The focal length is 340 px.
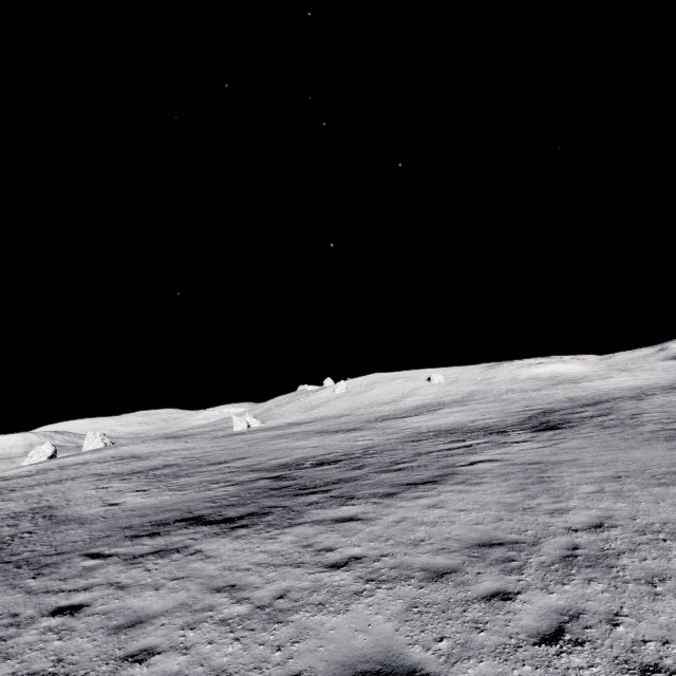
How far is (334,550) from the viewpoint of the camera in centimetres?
816

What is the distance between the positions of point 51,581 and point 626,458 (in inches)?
722

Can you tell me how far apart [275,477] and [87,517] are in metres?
8.60

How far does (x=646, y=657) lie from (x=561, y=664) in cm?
98

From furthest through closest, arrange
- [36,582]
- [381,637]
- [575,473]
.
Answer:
[575,473] → [36,582] → [381,637]

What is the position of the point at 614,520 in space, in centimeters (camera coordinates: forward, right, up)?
(761, 622, -410)

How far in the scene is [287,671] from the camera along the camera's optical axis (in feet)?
15.0

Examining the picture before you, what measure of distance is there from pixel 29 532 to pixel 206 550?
34.3 ft

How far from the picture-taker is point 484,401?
48719 millimetres

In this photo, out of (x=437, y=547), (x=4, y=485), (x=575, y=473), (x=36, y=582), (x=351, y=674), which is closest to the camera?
(x=351, y=674)

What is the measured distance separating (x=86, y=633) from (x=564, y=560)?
8901 millimetres

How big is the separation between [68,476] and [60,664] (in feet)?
116

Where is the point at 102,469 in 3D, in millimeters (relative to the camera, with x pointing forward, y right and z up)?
(35125, -24423, -13666)

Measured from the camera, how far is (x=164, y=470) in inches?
1128

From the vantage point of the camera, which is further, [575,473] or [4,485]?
[4,485]

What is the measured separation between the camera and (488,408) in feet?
134

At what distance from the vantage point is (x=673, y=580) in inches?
208

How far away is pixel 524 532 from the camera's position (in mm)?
7641

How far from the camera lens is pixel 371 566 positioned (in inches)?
280

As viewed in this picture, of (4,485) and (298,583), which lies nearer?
(298,583)

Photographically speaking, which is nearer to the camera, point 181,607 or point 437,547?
point 181,607

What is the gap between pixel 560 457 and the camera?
543 inches

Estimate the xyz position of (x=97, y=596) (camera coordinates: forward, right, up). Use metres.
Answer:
(7.54, -5.36, -5.76)
